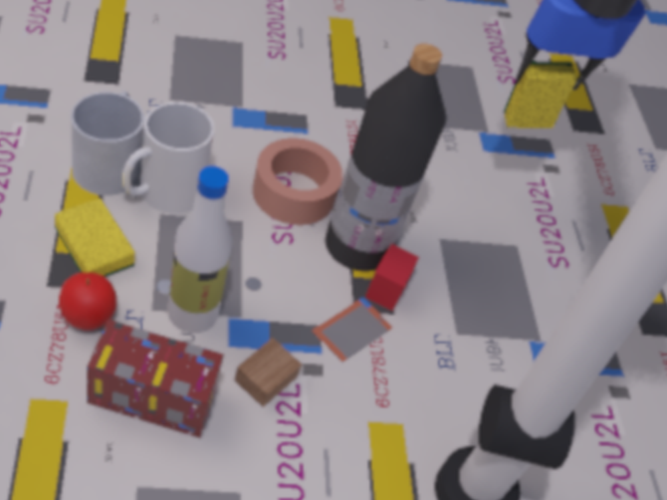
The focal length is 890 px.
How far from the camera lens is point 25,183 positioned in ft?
3.62

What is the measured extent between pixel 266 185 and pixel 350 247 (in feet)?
0.44

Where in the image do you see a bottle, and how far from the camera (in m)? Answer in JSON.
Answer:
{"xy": [201, 256], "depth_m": 0.910}

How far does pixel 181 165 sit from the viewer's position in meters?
1.06

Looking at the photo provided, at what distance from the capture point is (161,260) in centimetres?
107.3

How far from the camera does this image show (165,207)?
1114 mm

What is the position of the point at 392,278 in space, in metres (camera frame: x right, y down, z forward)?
(0.068, 0.033, 1.065)

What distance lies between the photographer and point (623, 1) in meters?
0.95

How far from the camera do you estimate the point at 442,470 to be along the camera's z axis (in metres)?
0.94

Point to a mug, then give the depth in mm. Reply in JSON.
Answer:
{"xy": [105, 157], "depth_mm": 1066}

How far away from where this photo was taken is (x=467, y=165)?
129.2 centimetres

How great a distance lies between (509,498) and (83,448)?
43.7 cm

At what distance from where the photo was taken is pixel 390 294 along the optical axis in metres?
1.08

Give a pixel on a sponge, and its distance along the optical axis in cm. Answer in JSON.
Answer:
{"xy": [539, 95], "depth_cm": 108.6}

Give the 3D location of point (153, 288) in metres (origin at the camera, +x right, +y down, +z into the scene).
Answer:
(-0.213, 0.045, 1.045)
